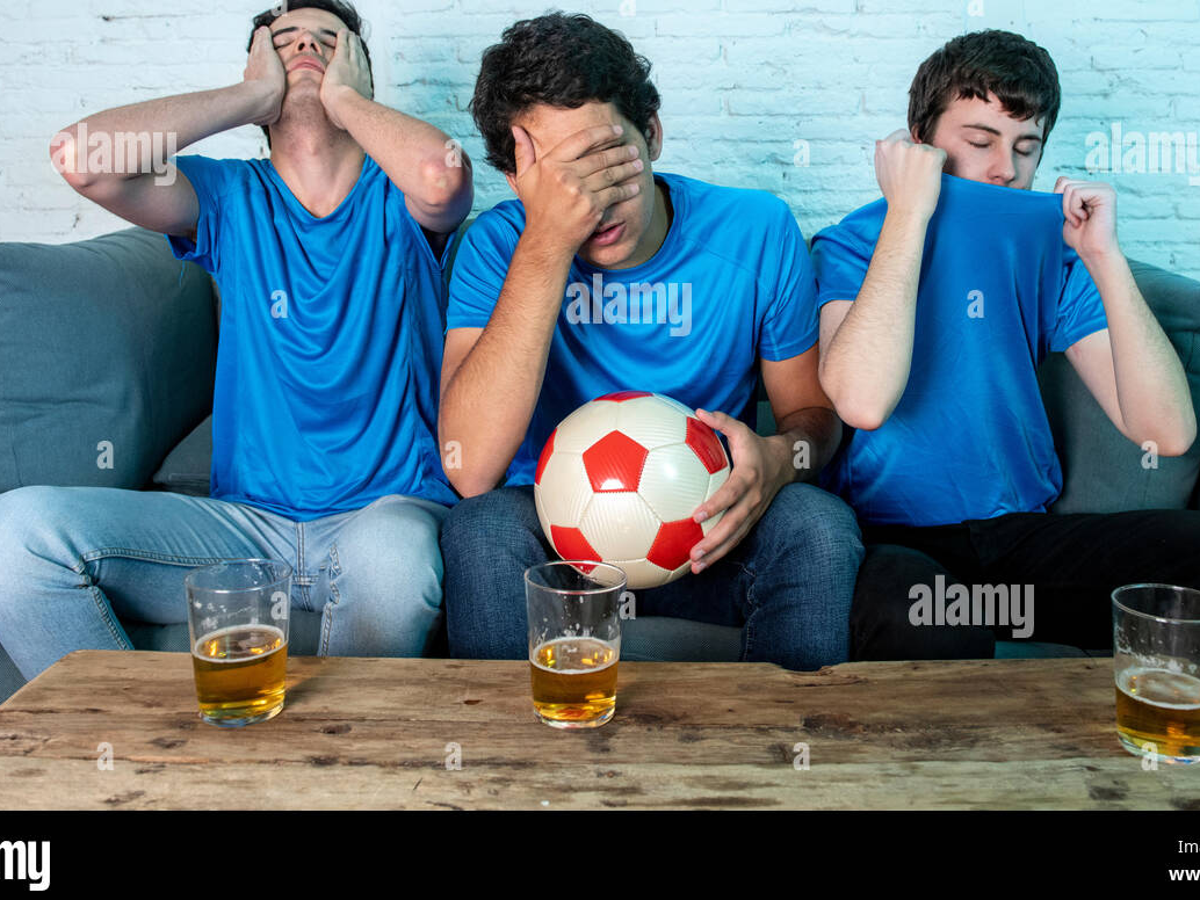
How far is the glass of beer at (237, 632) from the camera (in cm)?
108.7
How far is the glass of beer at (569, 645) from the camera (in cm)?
106.6
